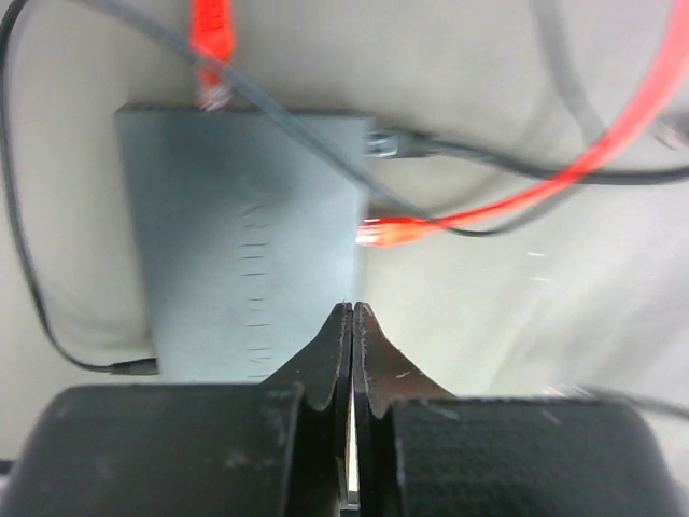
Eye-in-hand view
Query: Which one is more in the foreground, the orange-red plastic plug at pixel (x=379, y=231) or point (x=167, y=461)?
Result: point (x=167, y=461)
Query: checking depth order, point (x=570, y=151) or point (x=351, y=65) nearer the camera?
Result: point (x=351, y=65)
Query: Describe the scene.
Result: A flat, boxy device lies on a plain surface with several cables plugged into its sides. Some of the cables are dark and others are bright. The gripper's two jaws reach in from the bottom of the view.
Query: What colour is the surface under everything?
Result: Light grey
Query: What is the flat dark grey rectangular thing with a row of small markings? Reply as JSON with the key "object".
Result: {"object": "network switch"}
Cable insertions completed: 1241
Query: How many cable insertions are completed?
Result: 1241 insertions
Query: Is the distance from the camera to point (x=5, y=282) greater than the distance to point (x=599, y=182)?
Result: no
